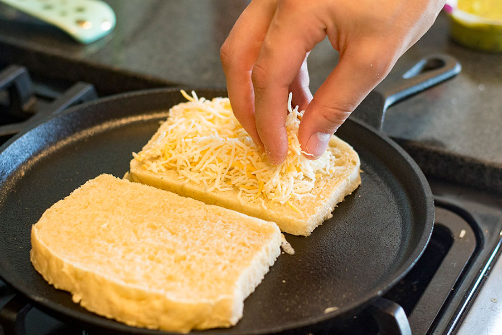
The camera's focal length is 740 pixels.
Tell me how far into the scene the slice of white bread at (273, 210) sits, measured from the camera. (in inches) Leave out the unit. 14
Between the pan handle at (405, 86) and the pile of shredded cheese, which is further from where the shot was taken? pan handle
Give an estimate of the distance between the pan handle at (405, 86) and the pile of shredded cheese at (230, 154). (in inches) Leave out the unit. 5
